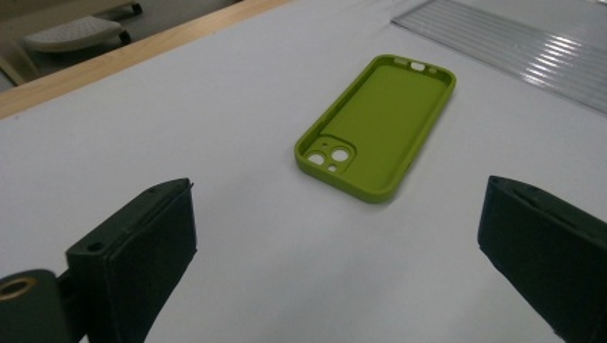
| the case seen at (377, 135) span across (centimetres) | 8 |
| camera range to the case seen at (377, 135) (centimetres) | 24 |
